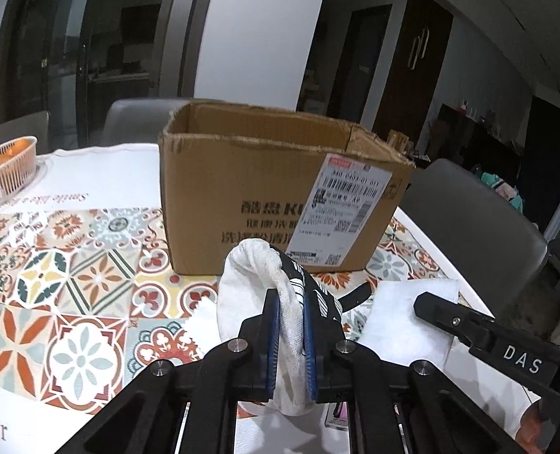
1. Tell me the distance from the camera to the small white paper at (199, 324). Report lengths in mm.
~208 mm
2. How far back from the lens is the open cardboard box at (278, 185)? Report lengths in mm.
~209 mm
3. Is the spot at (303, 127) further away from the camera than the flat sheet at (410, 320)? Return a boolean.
True
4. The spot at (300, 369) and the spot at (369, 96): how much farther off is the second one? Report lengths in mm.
~2295 mm
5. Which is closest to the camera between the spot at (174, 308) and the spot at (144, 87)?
The spot at (174, 308)
